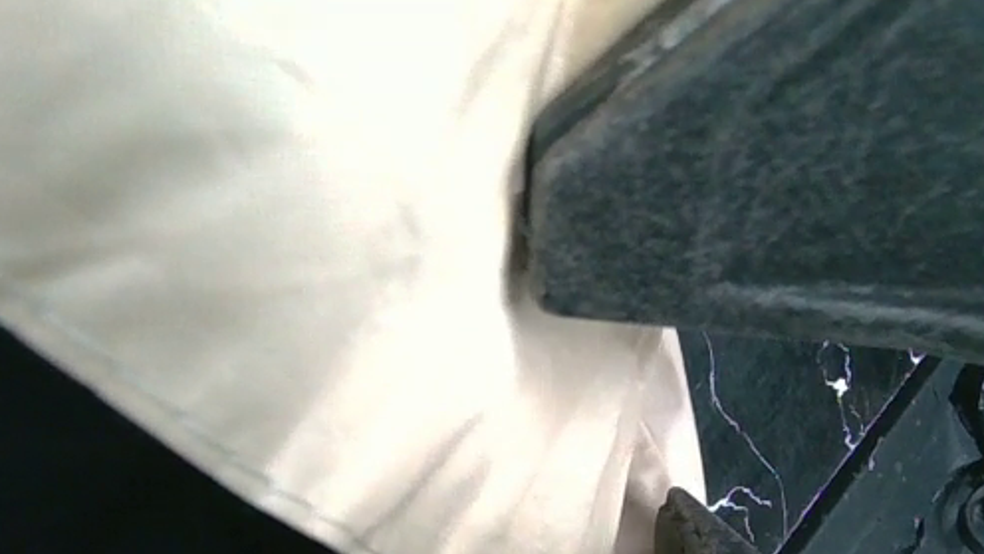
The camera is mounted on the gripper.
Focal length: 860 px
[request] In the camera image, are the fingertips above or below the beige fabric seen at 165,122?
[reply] below
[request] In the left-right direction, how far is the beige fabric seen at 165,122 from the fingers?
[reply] 2.8cm left
